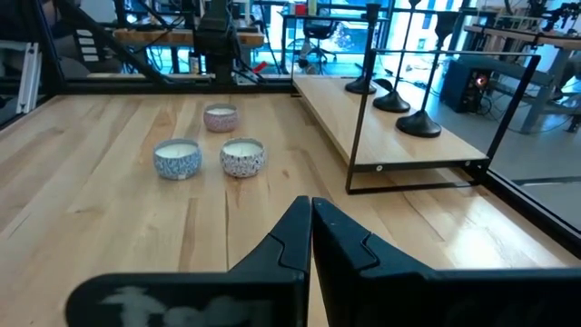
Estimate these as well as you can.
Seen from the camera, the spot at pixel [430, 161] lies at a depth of thirty-eight centimetres.
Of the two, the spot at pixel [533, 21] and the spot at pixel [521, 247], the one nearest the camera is the spot at pixel [521, 247].
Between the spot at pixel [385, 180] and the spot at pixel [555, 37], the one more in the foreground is the spot at pixel [385, 180].
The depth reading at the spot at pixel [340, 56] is four hundred seventy-nine centimetres.
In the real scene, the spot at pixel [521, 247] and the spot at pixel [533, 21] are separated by three hundred seventy centimetres, point to point.
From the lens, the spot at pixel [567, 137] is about two hundred ninety-four centimetres away.
